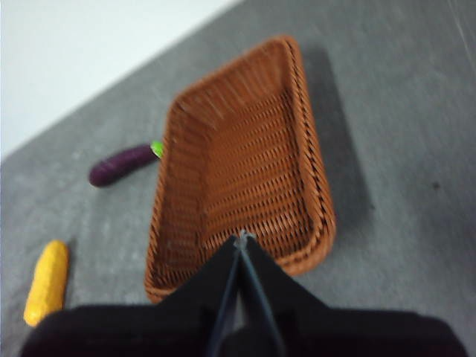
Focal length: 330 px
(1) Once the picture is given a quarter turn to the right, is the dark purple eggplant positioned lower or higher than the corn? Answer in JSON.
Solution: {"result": "lower"}
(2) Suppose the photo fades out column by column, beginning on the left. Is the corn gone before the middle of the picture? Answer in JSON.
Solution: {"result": "yes"}
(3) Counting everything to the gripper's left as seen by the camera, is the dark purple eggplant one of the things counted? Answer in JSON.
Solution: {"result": "yes"}
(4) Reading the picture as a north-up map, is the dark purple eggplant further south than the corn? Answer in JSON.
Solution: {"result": "no"}
